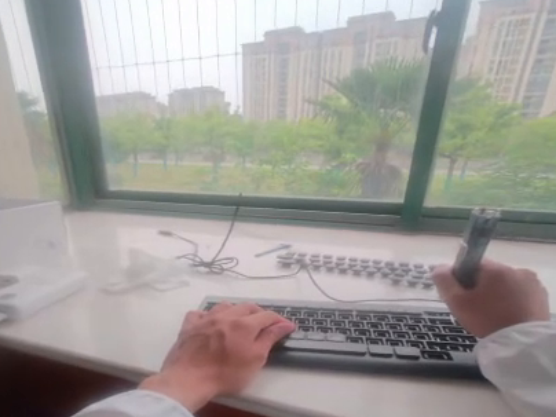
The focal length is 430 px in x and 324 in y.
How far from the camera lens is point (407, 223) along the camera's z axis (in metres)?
0.963

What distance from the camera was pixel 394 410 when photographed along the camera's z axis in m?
0.309

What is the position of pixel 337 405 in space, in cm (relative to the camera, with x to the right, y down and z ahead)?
(4.9, 20.9, 31.5)

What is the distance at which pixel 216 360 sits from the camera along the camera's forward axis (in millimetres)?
322

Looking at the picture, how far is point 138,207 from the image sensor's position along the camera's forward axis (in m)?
1.308

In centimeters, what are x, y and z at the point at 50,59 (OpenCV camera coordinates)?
(-58.8, -49.4, 116.4)

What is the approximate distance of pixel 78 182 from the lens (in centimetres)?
127.8

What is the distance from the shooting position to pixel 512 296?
0.372m

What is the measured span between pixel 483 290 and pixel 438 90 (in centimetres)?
66.2

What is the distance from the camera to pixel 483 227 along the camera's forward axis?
38.3 cm

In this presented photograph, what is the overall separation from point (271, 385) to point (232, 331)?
0.231 feet

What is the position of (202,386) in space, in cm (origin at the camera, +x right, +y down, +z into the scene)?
(-5.8, 18.0, 29.7)

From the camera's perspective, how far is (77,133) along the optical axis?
1240 mm

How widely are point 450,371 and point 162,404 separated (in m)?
0.253

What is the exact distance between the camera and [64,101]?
120.4 centimetres
